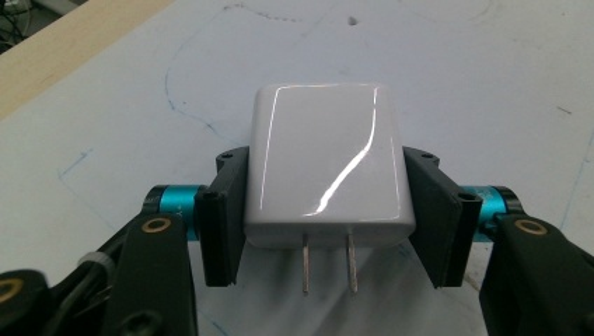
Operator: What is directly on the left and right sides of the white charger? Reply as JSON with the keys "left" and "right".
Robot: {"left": "black gripper jaw", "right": "black gripper jaw"}
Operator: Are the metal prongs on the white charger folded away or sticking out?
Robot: Sticking out
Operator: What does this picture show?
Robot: A black robotic gripper with blue-green parts holds a glossy white plug-in charger over a white surface with faint blue marks.
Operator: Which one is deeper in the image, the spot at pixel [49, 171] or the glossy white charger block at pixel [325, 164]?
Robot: My answer is the spot at pixel [49, 171].
